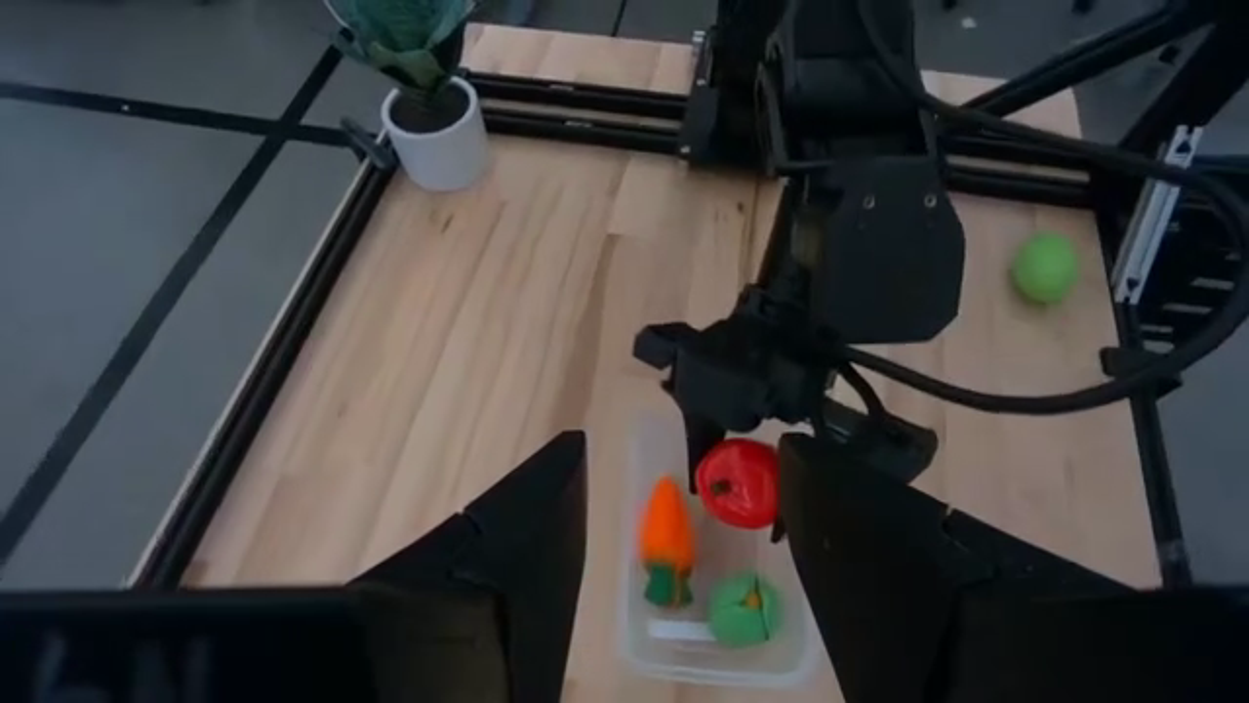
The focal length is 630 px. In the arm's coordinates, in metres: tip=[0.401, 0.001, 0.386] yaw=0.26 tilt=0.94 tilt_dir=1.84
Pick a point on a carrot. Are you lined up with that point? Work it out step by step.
Carrot: pixel (666, 539)
Spot straight below the gripper: (652, 702)
Gap right in the image ≈ 0.010 m
Gap up in the image ≈ 0.097 m
Image right, in the arm's axes = (cos(yaw), sin(yaw)) = (cos(0.26), sin(0.26)) = (0.966, 0.257)
Image up, in the arm's axes = (-sin(yaw), cos(yaw)) = (-0.257, 0.966)
Move = gap right × image right + gap up × image up = 0.010 × (0.966, 0.257) + 0.097 × (-0.257, 0.966) = (-0.015, 0.096) m
Goal = tip + move = (0.401, 0.001) + (-0.015, 0.096) = (0.386, 0.097) m
Distance to move = √((-0.015)² + 0.096²) = 0.097 m
Lined up (within 0.02 m)? 0.097 ≥ 0.02, so no
